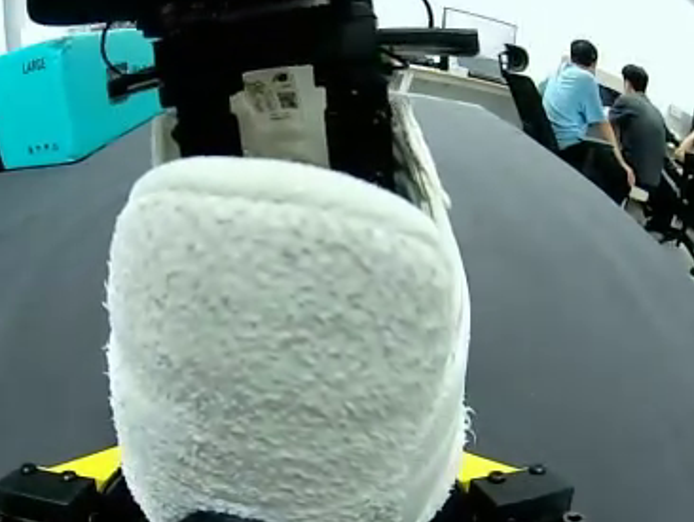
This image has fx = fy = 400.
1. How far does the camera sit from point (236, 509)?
5.3 centimetres.
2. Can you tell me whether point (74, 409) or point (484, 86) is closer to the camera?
Point (74, 409).
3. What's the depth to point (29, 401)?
12.5 centimetres.
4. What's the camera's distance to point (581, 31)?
260.3 centimetres.
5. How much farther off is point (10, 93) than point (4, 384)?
19.1 centimetres.
